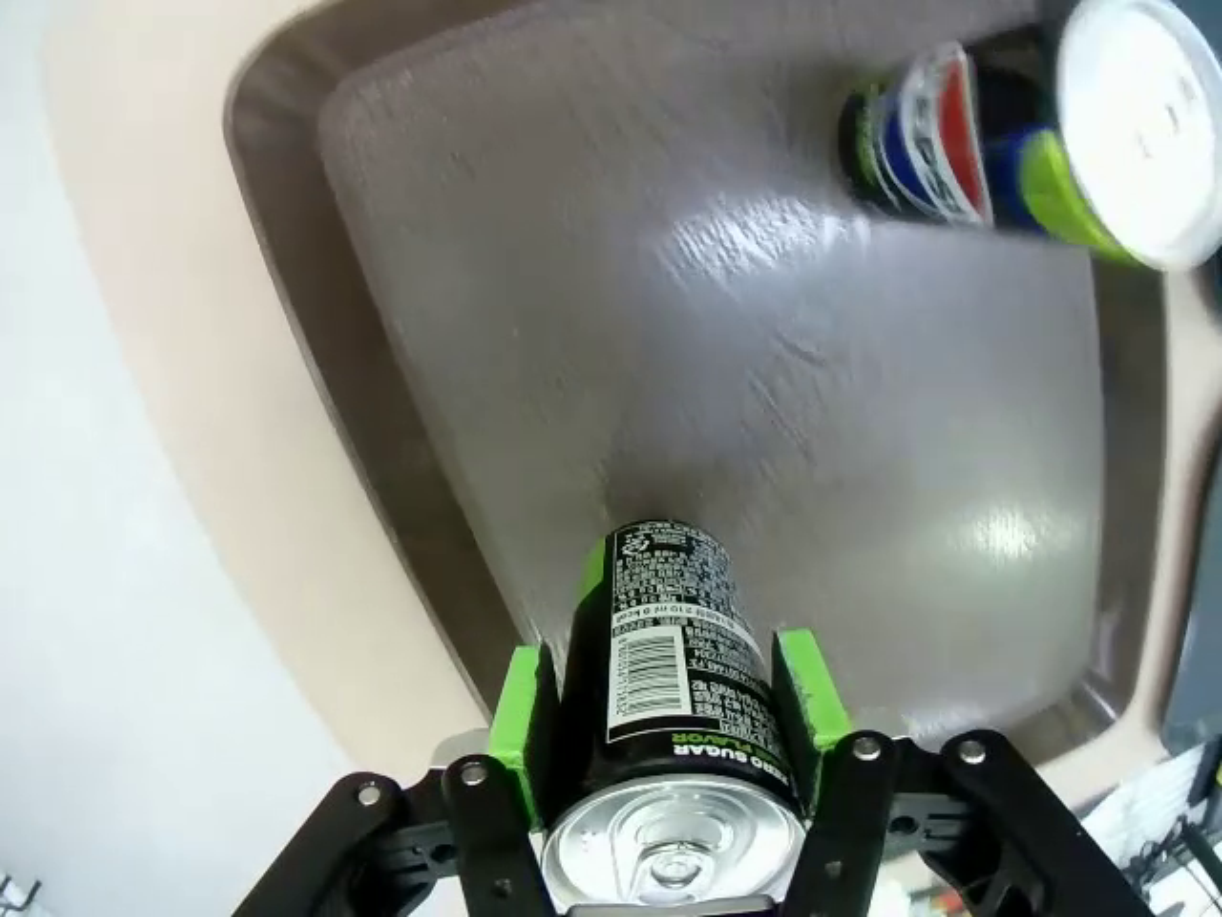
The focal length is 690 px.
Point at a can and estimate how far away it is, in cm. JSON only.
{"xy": [676, 807], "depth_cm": 10.2}
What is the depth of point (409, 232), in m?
0.201
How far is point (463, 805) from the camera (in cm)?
9.5
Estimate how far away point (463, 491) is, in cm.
23.6
